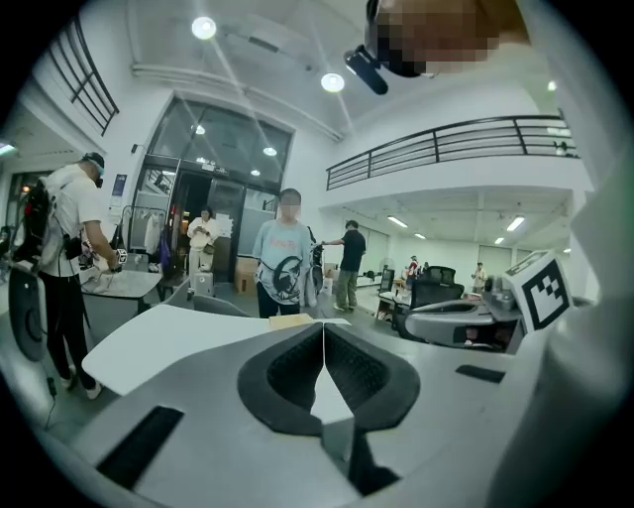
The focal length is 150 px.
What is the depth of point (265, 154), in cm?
345.1
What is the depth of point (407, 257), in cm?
504.0
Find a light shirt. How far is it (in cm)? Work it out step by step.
Location: (281, 263)
Opposite edges: (278, 301), (283, 224)
Span in pixels = sqrt((283 - 278)^2 + (301 - 224)^2) = 77 px
Actual span ≈ 61.7 cm
Distance = focal length * actual span / span in pixels = 150 * 61.7 / 77 = 120.2 cm
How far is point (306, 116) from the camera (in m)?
3.247
